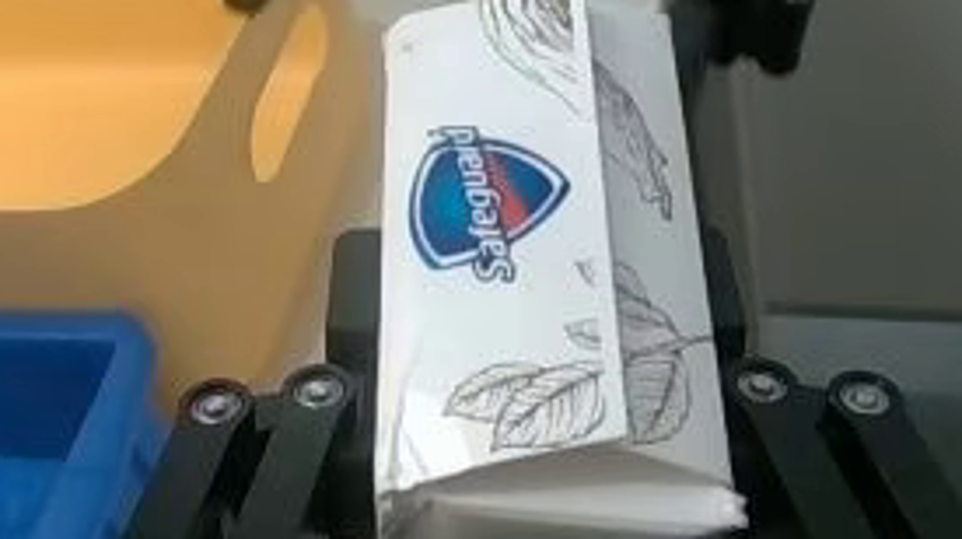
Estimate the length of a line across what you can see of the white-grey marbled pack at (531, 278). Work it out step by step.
Physical span ≈ 3.5 cm
Edge pixels: (383, 301), (697, 254)
Apparent span = √((697 - 383)² + (301 - 254)²) = 317 px
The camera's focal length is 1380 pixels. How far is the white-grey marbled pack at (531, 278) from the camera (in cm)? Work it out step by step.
Distance from the camera = focal length · physical span / apparent span = 1380 · 3.5 / 317 = 15.2 cm
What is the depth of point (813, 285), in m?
1.133
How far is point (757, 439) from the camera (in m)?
0.143
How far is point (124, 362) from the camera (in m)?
0.398
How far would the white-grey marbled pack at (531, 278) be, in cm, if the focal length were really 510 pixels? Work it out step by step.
Distance from the camera = focal length · physical span / apparent span = 510 · 3.5 / 317 = 5.6 cm
